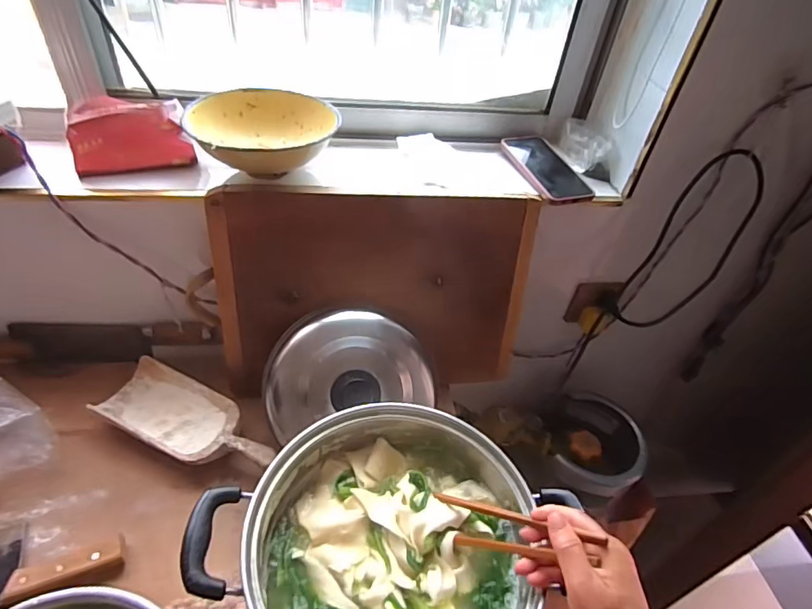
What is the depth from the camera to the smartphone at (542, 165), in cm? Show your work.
Edges: (511, 137), (577, 201)
Real span across the view ≈ 13.8 cm
Span in pixels = √((577 - 511)² + (201 - 137)²) = 92 px
Focal length ≈ 500 px
Depth = focal length · real span / span in pixels = 500 · 13.8 / 92 = 75.0 cm
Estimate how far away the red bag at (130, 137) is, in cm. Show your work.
Edges: (66, 139), (180, 127)
Real span across the view ≈ 14.9 cm
Span in pixels = √((180 - 66)² + (139 - 127)²) = 115 px
Depth = focal length · real span / span in pixels = 500 · 14.9 / 115 = 64.8 cm
